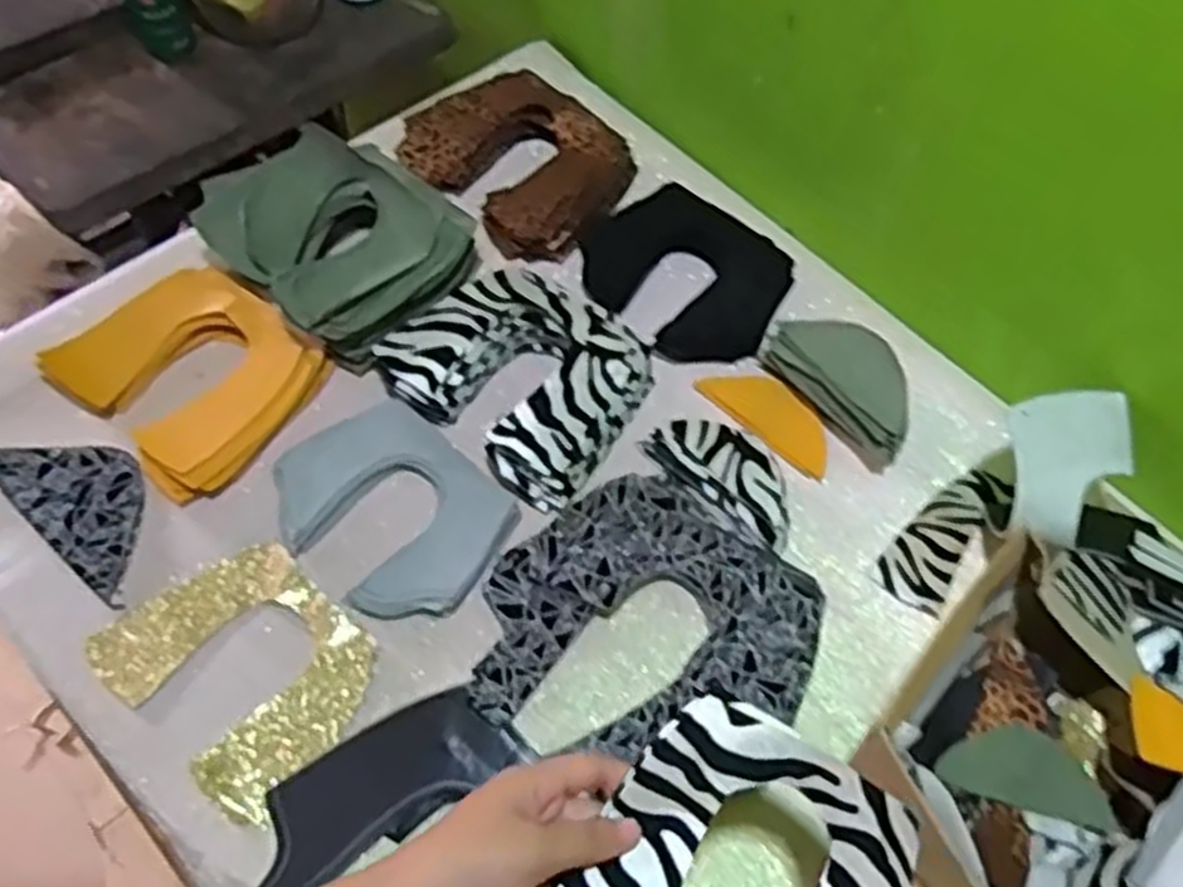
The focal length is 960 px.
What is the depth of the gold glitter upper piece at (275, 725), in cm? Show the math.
Edge pixels: (86, 642), (268, 824)
True span ≈ 15.7 cm
Span in the image = √((268 - 86)² + (824 - 642)²) = 257 px
Distance = focal length · true span / span in the image = 960 · 15.7 / 257 = 58.6 cm
